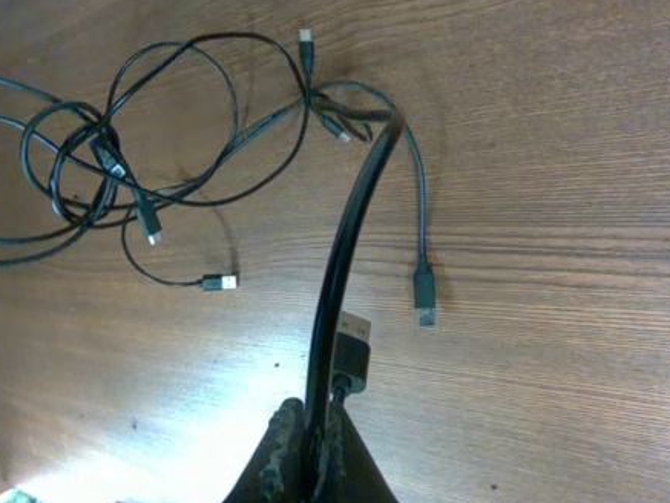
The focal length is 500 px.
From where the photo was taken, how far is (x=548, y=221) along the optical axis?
302 millimetres

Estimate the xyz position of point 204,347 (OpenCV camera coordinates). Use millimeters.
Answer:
(-130, 95, 494)

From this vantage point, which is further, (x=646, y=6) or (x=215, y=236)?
(x=215, y=236)

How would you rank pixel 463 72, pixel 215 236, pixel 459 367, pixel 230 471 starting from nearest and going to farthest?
pixel 463 72 < pixel 459 367 < pixel 215 236 < pixel 230 471

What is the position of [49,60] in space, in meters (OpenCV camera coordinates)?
(-0.320, -0.214, 0.539)

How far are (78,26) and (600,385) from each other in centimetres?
56.5

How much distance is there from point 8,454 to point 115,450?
35.1 cm

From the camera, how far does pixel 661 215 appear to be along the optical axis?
27.1 centimetres

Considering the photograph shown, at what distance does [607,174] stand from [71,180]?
540mm

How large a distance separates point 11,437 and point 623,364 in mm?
903

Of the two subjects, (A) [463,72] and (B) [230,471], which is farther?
(B) [230,471]

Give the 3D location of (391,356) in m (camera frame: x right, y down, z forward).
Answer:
(0.043, 0.079, 0.380)

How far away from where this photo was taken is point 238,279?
17.71 inches

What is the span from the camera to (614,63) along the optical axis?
0.27 metres

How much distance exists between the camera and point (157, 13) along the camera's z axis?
1.435 feet

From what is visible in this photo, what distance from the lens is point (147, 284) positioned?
1.717 ft

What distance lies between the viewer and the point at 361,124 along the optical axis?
0.35 m

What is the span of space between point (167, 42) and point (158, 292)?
0.25 meters

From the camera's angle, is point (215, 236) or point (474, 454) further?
point (215, 236)

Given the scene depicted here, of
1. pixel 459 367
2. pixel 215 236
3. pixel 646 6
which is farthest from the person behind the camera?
pixel 215 236

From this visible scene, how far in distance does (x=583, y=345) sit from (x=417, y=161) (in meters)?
0.15

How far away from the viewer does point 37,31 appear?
54.2 cm

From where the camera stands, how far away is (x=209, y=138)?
1.422ft
